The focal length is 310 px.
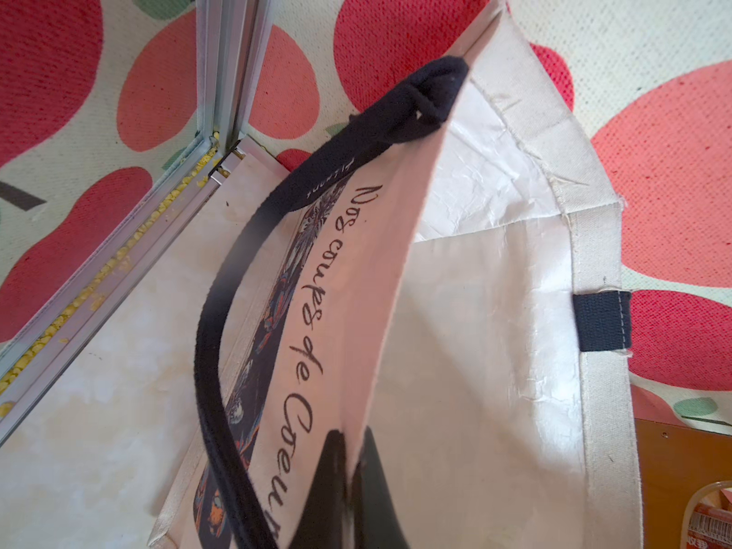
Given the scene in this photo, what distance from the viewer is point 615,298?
0.668ft

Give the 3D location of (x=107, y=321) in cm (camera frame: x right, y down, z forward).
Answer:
(-22.8, 3.8, 25.3)

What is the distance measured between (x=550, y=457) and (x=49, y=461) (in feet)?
1.217

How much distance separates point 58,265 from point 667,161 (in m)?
0.466

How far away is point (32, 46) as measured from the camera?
0.127 meters

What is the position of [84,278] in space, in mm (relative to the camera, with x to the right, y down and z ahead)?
(-282, 4, 285)

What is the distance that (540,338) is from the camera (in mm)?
226

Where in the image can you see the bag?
(487, 342)

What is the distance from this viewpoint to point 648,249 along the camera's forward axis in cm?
26.8

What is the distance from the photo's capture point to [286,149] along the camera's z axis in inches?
13.98

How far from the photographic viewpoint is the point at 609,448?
0.205 m

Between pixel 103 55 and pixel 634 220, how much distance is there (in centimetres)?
37.6

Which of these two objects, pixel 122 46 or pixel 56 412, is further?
pixel 56 412

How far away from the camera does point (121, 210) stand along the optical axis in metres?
0.294

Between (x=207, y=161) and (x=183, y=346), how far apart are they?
0.209 meters

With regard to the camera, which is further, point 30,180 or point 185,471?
point 185,471

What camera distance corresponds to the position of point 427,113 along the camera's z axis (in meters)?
0.107

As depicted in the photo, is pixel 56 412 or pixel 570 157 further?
pixel 56 412
